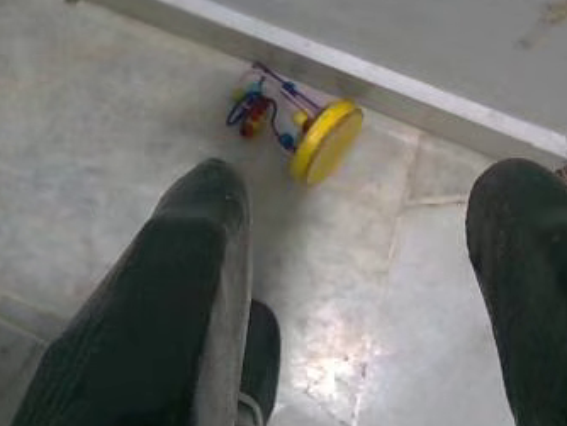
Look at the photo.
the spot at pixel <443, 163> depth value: 662 mm
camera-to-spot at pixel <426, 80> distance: 576 mm
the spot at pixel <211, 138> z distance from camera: 672 mm
